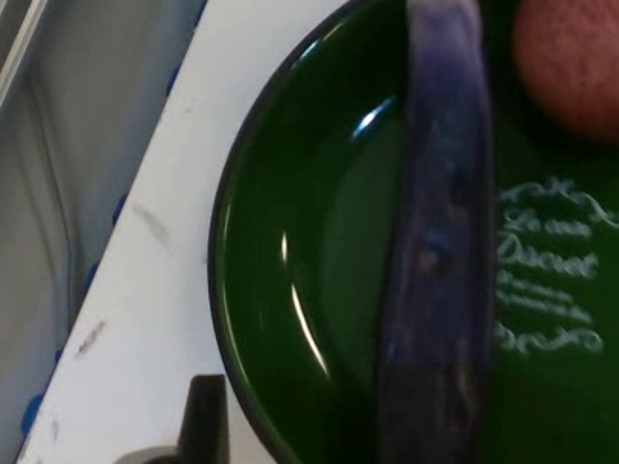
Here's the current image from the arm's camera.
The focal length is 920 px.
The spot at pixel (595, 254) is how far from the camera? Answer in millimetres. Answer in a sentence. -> Looking through the camera, the spot at pixel (595, 254) is about 338 mm away.
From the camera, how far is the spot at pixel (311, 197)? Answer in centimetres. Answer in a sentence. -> From where the picture was taken, the spot at pixel (311, 197) is about 36.7 cm away.
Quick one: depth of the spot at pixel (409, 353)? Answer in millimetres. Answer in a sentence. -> The spot at pixel (409, 353) has a depth from the camera of 299 mm.
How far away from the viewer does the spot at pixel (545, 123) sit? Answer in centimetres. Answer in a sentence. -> In this image, the depth of the spot at pixel (545, 123) is roughly 35.4 cm.
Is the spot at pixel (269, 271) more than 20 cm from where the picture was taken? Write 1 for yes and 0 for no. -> 1
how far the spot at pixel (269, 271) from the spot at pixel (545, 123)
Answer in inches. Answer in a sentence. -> A straight line from the spot at pixel (269, 271) to the spot at pixel (545, 123) would be 4.7 in long.
